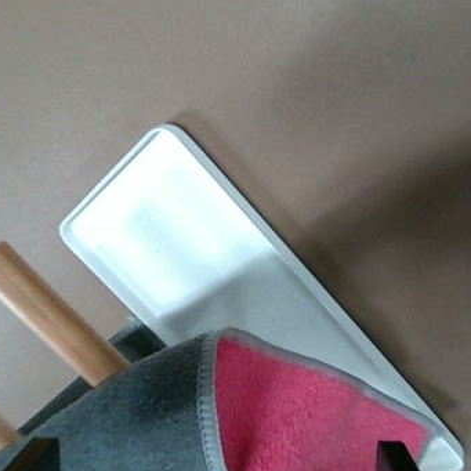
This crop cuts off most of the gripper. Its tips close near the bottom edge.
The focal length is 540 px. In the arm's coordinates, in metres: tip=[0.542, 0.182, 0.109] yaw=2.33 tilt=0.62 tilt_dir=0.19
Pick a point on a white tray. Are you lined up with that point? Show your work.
White tray: pixel (169, 234)
Going straight down, the gripper lands at: (316, 254)
Error right in the picture ~ -0.075 m
Error up in the picture ~ -0.002 m
Picture right, in the arm's axes = (cos(yaw), sin(yaw)) = (cos(2.33), sin(2.33)) = (-0.688, 0.725)
Picture up, in the arm's axes = (-sin(yaw), cos(yaw)) = (-0.725, -0.688)
Move = error right * picture right + error up * picture up = -0.075 * (-0.688, 0.725) + (-0.002) * (-0.725, -0.688) = (0.053, -0.053) m
New position = tip + move = (0.542, 0.182) + (0.053, -0.053) = (0.595, 0.129) m
Distance to move = sqrt(0.053**2 + (-0.053)**2) = 0.075 m
Lined up (within 0.02 m)? 0.075 >= 0.02, so no
